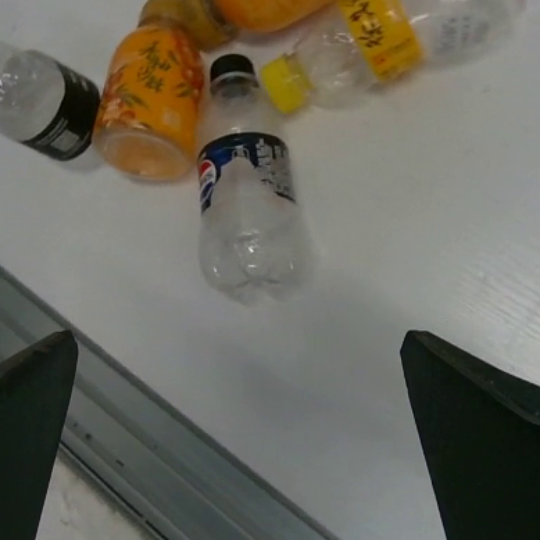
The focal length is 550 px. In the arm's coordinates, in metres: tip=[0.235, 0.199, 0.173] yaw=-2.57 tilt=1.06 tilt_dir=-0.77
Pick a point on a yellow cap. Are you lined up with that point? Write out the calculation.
Yellow cap: pixel (288, 88)
Going straight down, the gripper lands at: (359, 350)
Gap right in the image ~ -0.031 m
Gap up in the image ~ 0.158 m
Image right, in the arm's axes = (cos(yaw), sin(yaw)) = (cos(-2.57), sin(-2.57)) = (-0.841, -0.541)
Image up, in the arm's axes = (-sin(yaw), cos(yaw)) = (0.541, -0.841)
Move = gap right * image right + gap up * image up = -0.031 * (-0.841, -0.541) + 0.158 * (0.541, -0.841) = (0.112, -0.116) m
New position = tip + move = (0.235, 0.199) + (0.112, -0.116) = (0.347, 0.083) m
Length of the move = sqrt(0.112**2 + (-0.116)**2) = 0.161 m
Lined up (within 0.02 m)? 0.161 >= 0.02, so no
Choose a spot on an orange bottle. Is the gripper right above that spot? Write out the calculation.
Orange bottle: pixel (146, 124)
Going straight down, the gripper lands at: (359, 350)
Gap right in the image ~ -0.104 m
Gap up in the image ~ 0.130 m
Image right, in the arm's axes = (cos(yaw), sin(yaw)) = (cos(-2.57), sin(-2.57)) = (-0.841, -0.541)
Image up, in the arm's axes = (-sin(yaw), cos(yaw)) = (0.541, -0.841)
Move = gap right * image right + gap up * image up = -0.104 * (-0.841, -0.541) + 0.130 * (0.541, -0.841) = (0.158, -0.053) m
New position = tip + move = (0.235, 0.199) + (0.158, -0.053) = (0.393, 0.146) m
Length of the move = sqrt(0.158**2 + (-0.053)**2) = 0.167 m
Lined up (within 0.02 m)? 0.167 >= 0.02, so no
